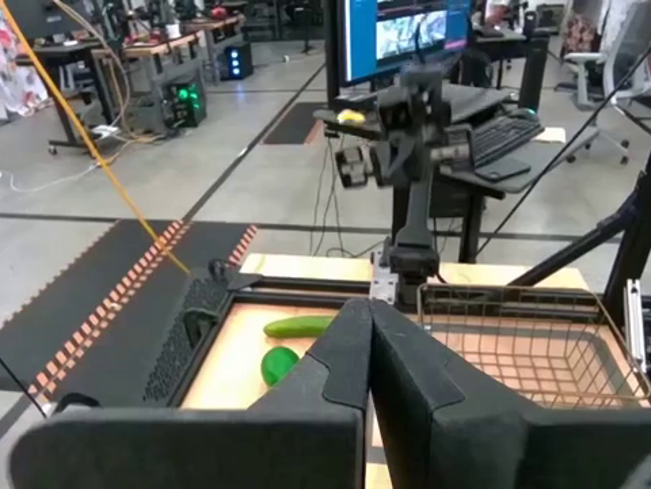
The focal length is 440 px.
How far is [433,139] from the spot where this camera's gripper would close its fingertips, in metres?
0.544

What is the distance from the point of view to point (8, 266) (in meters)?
2.628

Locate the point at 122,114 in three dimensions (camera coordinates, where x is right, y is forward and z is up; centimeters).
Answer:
(-209.4, 452.9, 133.8)

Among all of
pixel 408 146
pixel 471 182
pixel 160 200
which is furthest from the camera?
pixel 160 200

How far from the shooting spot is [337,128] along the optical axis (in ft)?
5.020

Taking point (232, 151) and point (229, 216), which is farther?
point (232, 151)

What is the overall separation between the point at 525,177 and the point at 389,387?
124.9 centimetres

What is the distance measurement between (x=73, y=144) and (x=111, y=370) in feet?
10.819

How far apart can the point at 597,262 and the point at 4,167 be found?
15.834 feet

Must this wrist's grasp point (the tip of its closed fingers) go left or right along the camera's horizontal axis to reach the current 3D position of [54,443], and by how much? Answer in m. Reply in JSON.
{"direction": "left", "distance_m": 0.033}

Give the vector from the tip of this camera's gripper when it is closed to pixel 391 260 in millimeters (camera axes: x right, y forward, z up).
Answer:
(112, 709, -9)

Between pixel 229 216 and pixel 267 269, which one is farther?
pixel 229 216

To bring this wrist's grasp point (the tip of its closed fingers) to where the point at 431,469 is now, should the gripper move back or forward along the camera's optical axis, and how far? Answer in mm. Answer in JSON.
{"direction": "back", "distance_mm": 50}

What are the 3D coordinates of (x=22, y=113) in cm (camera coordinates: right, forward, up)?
(-382.5, 551.0, 165.2)

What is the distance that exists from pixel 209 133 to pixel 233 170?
107.5 centimetres

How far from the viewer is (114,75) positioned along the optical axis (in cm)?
437.7

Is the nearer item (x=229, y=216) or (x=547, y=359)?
(x=547, y=359)

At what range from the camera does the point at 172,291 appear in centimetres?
231.4

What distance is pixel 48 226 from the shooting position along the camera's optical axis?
304.4 cm

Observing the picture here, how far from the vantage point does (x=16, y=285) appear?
2.458 m

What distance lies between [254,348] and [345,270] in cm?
28.5

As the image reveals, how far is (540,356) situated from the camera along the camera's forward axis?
2.455ft

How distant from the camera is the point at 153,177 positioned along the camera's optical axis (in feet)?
12.142

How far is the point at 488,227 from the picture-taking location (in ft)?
8.949

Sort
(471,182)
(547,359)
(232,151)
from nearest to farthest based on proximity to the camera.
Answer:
1. (547,359)
2. (471,182)
3. (232,151)

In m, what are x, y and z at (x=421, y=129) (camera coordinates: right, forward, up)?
(0.125, 0.573, 0.149)

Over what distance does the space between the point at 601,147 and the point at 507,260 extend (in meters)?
2.057
